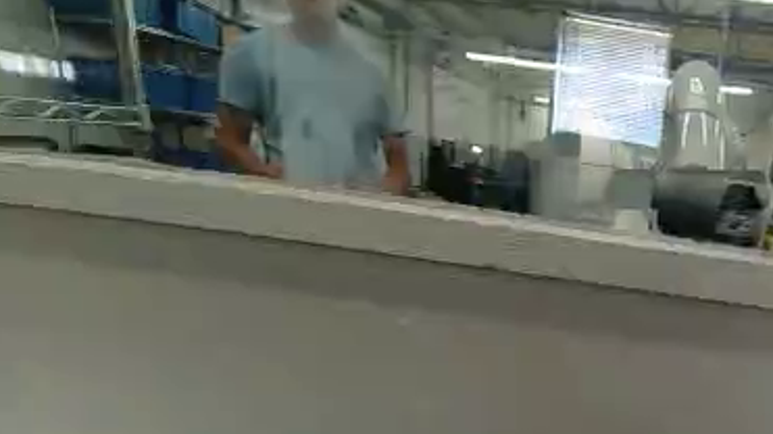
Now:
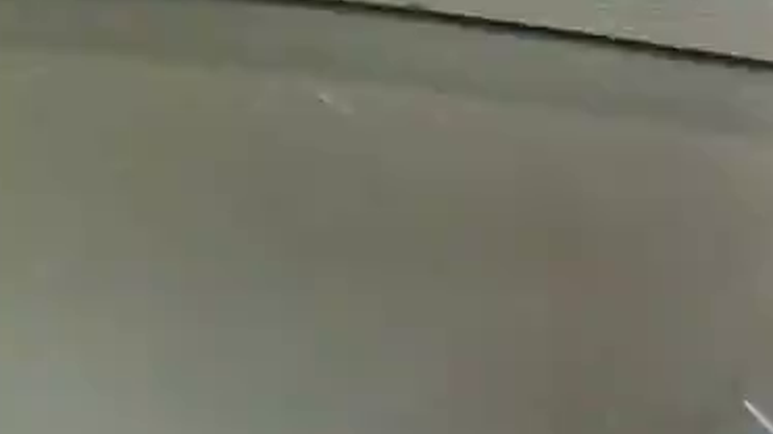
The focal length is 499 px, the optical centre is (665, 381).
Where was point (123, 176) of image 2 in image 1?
[199, 373]
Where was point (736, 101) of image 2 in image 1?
[743, 334]
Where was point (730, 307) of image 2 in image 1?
out of view
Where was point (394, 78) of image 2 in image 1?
[452, 310]
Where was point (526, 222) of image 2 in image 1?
[557, 422]
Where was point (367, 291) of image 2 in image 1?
out of view
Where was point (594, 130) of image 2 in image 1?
[621, 353]
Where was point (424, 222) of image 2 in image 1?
[467, 420]
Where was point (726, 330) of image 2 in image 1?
out of view
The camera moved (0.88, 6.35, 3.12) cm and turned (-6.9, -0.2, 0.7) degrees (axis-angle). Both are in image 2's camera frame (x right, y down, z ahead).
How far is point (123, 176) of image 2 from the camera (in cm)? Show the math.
Same point in image 1: (199, 373)
Lens distortion: too large to triangulate
Depth by eye ≈ 22.5 cm
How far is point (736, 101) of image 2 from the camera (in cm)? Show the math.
Same point in image 1: (743, 334)
Lens distortion: small
Without the rotation = (743, 334) rotated by (6.9, 0.2, -0.7) degrees = (745, 271)
Shift in y = 271 - 101 = 170 px
Pixels from centre = 271 - 381 = -110 px
Depth = (focal length · move down - pixels from centre · move ahead) / shift = (499 · 6.35 - (-110) · 3.12) / 170 = (3168.65 - (-343.2)) / 170 = 3511.85 / 170 = 20.7 cm
